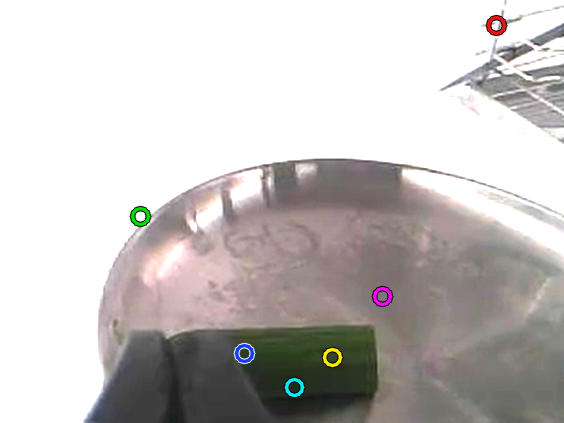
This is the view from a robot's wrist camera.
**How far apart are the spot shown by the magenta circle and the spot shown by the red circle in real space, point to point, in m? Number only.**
0.363

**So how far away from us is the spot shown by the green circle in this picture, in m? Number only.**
0.438

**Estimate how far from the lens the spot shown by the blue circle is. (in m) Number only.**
0.349

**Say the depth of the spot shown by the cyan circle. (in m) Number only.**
0.346

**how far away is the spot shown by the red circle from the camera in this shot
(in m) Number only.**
0.710

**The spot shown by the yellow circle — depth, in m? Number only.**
0.350

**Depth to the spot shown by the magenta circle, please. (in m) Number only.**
0.412

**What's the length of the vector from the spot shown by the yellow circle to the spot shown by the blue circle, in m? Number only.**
0.032

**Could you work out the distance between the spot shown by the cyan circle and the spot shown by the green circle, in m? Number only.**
0.131

